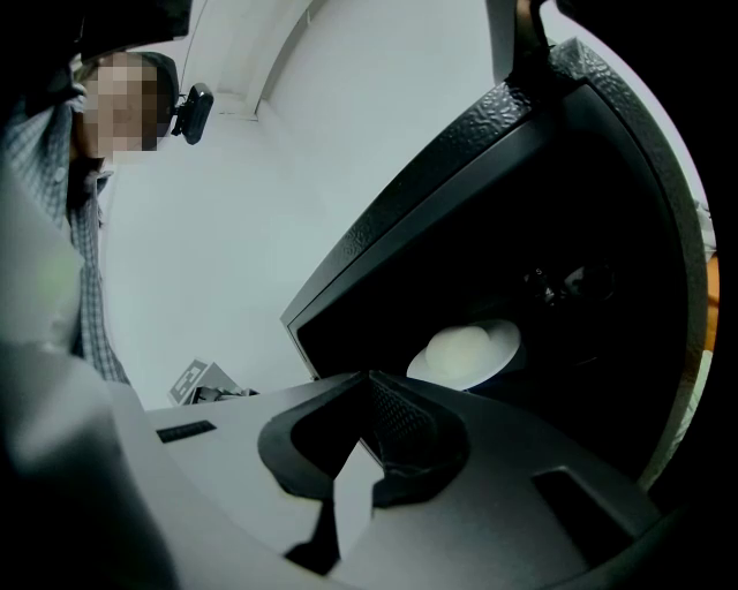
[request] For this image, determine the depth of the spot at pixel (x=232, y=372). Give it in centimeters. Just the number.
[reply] 37
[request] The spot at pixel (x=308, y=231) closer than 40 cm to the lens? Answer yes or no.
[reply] no
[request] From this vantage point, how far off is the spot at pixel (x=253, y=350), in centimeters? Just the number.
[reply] 43
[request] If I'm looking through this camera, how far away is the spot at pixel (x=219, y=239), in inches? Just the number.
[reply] 19
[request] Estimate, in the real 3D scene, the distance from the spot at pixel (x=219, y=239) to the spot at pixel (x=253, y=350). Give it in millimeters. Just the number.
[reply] 395
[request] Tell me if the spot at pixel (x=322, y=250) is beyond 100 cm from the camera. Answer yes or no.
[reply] no
